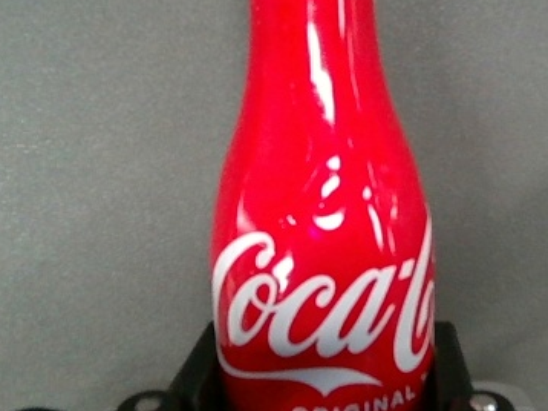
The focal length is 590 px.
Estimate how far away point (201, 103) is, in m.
0.161
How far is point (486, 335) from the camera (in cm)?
17.0
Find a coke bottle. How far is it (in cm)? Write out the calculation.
Pixel: (320, 246)
Opposite edges: (218, 193), (421, 193)
Apparent span = 421 - 218 = 203 px
Physical span: about 4.3 cm
Distance from the camera = focal length * physical span / apparent span = 590 * 4.3 / 203 = 12.5 cm
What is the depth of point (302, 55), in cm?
11.9
